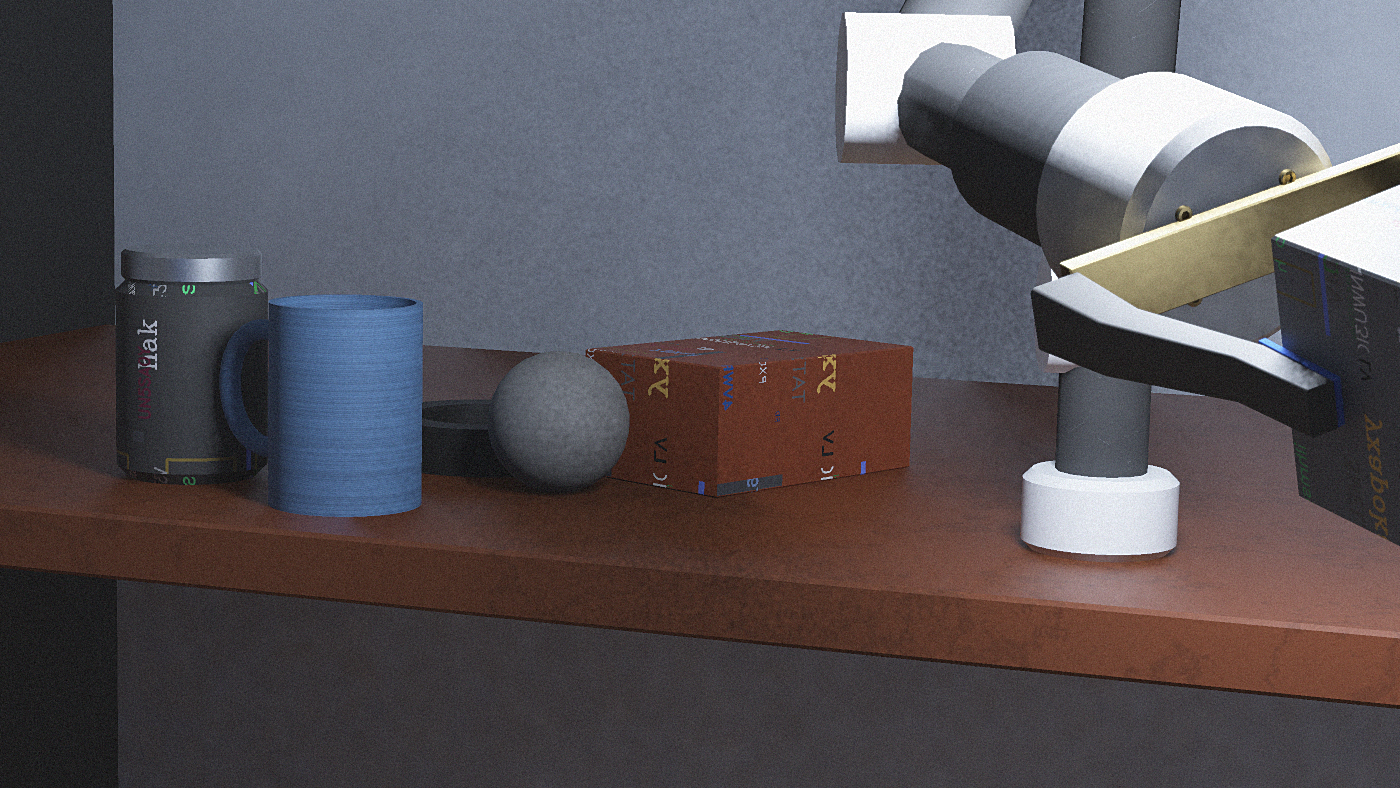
Which is the more distant of the ball near (x=558, y=422) and the spot at pixel (x=1383, y=742)?
the spot at pixel (x=1383, y=742)

Depth of the box near (x=760, y=410) from the viewer?
1.30 metres

What's the depth to the jar near (x=183, y=361)?
1.27 metres

quick q: the spot at pixel (x=318, y=93) farther from cam than the mug near (x=335, y=403)? Reply YES or NO.
YES

Length of the straight line joining the ball near (x=558, y=422) and the box near (x=760, y=410)?
0.11 metres

what is distance between the mug near (x=335, y=403) and the jar near (x=183, y=361)
0.11 metres

quick q: the spot at pixel (x=6, y=620) farther from cam than the spot at pixel (x=362, y=496)? Reply YES or NO.
YES

the spot at pixel (x=616, y=382) further than 0.54 metres from cam
Reply YES or NO.
YES

